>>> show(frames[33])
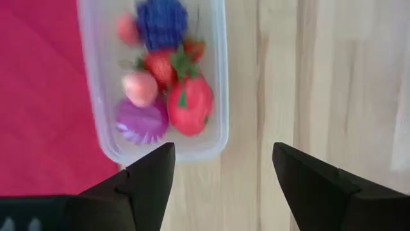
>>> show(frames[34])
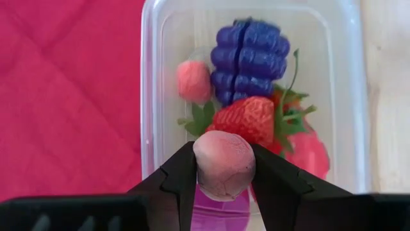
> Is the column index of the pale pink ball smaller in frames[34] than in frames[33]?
No.
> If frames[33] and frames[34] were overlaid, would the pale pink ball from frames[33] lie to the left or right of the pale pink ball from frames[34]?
Left.
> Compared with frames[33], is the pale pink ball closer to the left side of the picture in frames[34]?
No.
